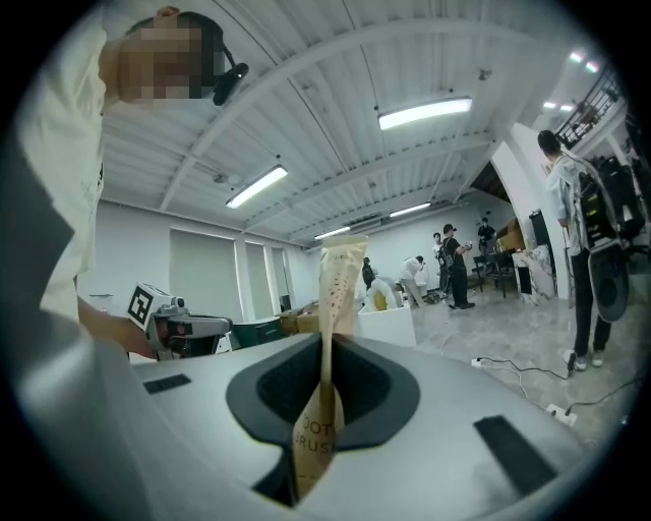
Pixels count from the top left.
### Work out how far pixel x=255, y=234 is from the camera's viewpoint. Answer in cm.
426 cm.

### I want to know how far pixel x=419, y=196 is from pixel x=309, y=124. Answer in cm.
351 cm.

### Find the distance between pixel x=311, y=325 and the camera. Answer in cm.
338 cm.

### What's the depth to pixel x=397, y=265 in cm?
476 cm.

